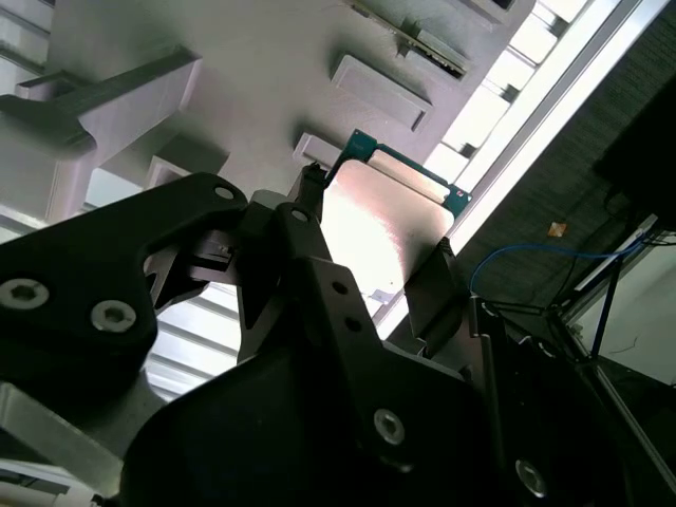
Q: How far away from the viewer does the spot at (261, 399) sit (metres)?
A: About 0.065 metres from the camera.
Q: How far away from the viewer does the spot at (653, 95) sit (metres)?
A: About 1.005 metres from the camera.
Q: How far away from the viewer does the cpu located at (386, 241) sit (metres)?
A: About 0.145 metres from the camera.
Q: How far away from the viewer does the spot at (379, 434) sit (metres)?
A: About 0.061 metres from the camera.
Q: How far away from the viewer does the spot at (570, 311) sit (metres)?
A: About 1.232 metres from the camera.
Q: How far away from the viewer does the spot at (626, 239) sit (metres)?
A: About 0.969 metres from the camera.
